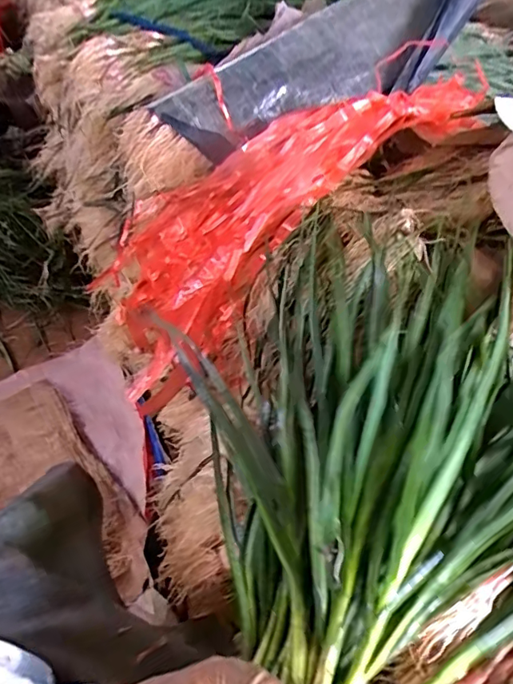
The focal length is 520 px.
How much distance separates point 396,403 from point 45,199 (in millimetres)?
1237

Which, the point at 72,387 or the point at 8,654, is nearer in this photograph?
the point at 8,654

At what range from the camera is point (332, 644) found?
0.259 metres

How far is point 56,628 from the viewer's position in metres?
0.314

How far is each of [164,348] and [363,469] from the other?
15.76 inches

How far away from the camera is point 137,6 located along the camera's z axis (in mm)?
581

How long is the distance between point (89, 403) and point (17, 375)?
195 millimetres

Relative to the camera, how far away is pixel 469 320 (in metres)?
0.401

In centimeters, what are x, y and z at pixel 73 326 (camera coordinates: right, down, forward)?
(-42.2, -3.6, 118.7)

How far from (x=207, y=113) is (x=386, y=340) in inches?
20.63

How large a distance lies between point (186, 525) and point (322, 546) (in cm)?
17.0

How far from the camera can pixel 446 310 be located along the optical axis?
406 millimetres

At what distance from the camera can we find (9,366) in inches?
43.81

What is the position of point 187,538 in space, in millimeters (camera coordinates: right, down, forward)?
(-56, 160, 418)

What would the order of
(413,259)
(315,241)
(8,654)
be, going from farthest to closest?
(315,241) → (413,259) → (8,654)

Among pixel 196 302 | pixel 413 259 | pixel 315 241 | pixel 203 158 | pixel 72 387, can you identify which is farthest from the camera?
pixel 72 387

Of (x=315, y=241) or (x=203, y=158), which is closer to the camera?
(x=315, y=241)

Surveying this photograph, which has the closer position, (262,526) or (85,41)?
(262,526)

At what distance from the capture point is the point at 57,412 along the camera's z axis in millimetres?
945

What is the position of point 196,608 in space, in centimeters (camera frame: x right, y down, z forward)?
(-5.1, 22.4, 43.3)

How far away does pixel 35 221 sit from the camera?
1.407 meters

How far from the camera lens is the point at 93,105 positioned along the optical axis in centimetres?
94.7

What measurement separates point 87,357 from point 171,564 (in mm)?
719
